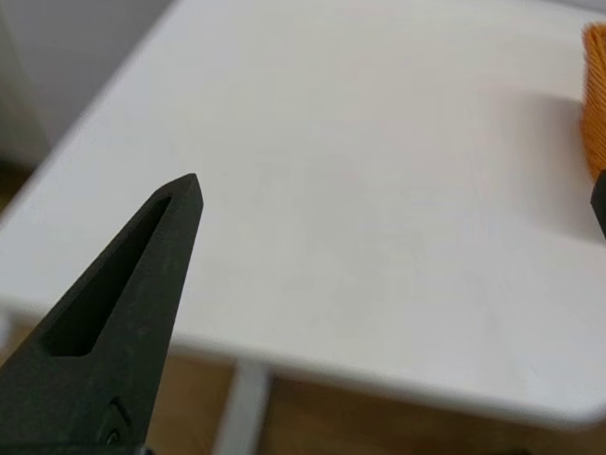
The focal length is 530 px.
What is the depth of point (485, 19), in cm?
66.0
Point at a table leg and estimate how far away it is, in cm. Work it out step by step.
Pixel: (241, 425)
Endpoints: (220, 423), (259, 433)
Apparent span = sqrt((259 - 220)^2 + (433 - 423)^2) = 40 px
Physical span ≈ 7.3 cm
Distance = focal length * physical span / apparent span = 530 * 7.3 / 40 = 96.7 cm
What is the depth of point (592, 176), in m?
0.49
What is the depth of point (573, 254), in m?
0.42
